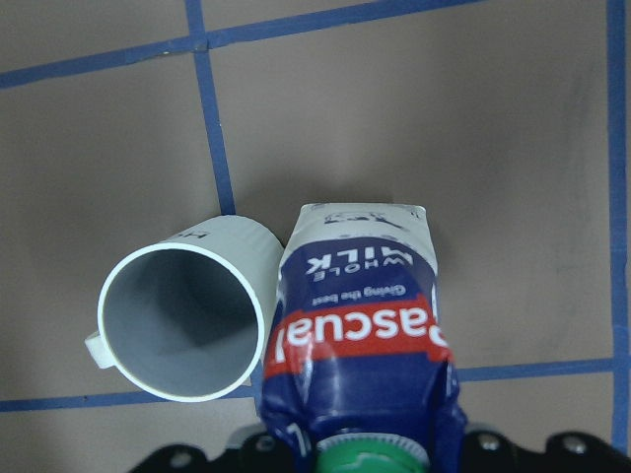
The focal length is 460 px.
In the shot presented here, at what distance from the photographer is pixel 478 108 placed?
27.3 cm

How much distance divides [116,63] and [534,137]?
0.866 ft

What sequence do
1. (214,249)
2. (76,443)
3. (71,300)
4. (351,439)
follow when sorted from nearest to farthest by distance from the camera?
(351,439), (214,249), (71,300), (76,443)

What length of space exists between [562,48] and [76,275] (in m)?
0.348

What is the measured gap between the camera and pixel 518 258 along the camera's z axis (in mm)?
290

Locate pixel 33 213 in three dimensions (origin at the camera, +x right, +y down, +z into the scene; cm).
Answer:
(-20.2, -1.4, 31.8)

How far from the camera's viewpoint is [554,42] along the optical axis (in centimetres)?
26.1

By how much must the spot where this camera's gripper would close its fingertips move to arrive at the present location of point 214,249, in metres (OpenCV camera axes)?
(-0.062, -0.052, 0.057)

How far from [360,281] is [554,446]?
0.067 meters

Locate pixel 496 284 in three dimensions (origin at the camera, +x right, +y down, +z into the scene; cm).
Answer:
(11.3, 3.3, 29.5)

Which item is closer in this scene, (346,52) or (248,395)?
(346,52)

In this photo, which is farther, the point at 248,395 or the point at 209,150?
the point at 248,395

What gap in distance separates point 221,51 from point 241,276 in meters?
0.153

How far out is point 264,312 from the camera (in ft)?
0.699

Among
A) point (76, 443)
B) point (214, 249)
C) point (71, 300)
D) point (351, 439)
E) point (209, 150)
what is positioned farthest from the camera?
point (76, 443)

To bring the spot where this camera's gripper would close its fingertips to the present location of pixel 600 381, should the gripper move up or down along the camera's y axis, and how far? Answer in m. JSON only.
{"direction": "down", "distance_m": 0.039}

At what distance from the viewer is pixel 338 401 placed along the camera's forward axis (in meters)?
0.115

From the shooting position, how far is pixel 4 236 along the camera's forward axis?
0.324 metres

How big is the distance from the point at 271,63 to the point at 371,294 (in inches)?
7.60

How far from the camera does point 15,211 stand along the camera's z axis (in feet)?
1.047

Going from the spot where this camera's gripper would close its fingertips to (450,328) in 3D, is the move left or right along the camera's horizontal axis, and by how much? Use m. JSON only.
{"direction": "right", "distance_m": 0.075}

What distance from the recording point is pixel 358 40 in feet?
0.892

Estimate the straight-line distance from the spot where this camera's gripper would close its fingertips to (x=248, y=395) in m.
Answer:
0.194

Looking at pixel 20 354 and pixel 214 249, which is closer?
pixel 214 249

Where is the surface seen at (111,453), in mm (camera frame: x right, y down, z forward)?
(-164, 173, 356)

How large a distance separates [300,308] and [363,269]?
2.6cm

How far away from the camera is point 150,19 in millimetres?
282
